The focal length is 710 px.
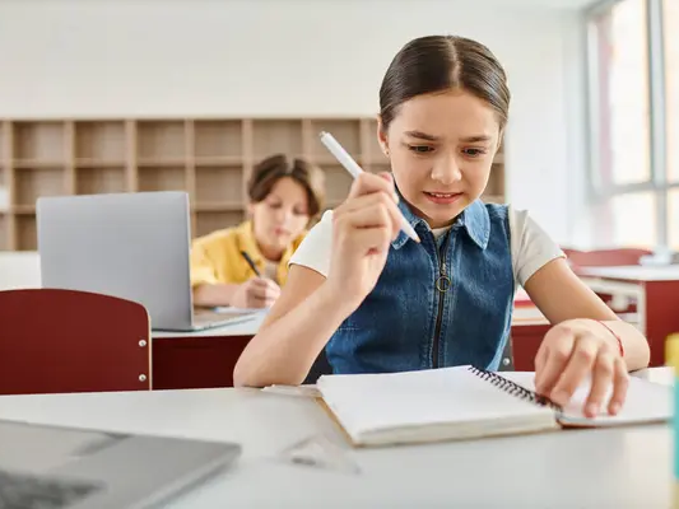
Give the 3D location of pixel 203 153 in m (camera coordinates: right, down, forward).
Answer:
(-1.14, -0.84, 5.89)

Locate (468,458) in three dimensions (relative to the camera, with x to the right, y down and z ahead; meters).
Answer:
(0.11, 0.17, 0.60)

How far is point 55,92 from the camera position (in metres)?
5.73

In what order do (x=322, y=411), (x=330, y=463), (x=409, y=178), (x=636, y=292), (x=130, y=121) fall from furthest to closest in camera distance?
(x=130, y=121) → (x=636, y=292) → (x=409, y=178) → (x=322, y=411) → (x=330, y=463)

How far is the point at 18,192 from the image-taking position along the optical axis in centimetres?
578

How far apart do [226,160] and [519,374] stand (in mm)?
5100

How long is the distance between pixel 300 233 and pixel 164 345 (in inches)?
47.7

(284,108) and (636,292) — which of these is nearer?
(636,292)

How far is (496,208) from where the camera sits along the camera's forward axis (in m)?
1.27

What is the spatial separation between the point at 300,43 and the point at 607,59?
8.60 feet

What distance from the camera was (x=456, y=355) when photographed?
3.84 feet

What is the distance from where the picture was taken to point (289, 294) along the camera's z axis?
1087mm

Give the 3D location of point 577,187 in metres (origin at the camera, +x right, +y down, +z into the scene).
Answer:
(2.10, -0.59, 6.20)

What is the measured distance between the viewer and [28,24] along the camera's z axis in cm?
574

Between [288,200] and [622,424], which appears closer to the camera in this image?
[622,424]

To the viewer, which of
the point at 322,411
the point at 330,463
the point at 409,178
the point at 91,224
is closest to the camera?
the point at 330,463

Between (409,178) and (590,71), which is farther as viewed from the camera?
(590,71)

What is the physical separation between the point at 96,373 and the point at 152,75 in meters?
4.92

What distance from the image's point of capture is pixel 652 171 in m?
5.22

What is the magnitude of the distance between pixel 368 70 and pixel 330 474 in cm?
569

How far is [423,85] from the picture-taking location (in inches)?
42.0

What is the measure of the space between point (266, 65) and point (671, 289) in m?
4.28

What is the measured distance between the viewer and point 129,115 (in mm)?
5748
